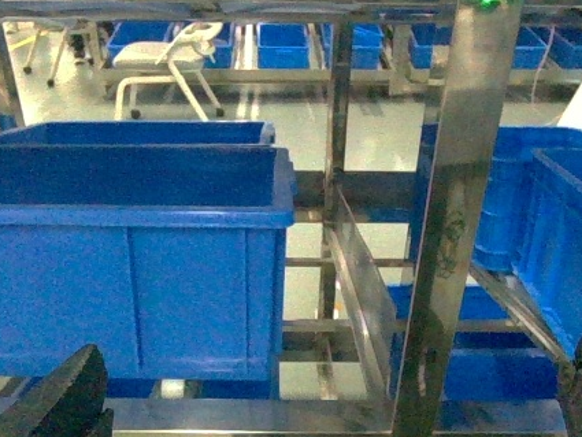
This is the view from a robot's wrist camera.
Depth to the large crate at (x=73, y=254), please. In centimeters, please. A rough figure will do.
46 cm
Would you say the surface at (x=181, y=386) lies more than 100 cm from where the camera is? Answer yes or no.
No
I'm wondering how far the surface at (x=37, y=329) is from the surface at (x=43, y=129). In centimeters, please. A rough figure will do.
70 cm
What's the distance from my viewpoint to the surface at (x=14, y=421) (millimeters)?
78 mm
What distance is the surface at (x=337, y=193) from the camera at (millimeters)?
1092 mm
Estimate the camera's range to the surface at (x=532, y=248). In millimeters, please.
668 mm
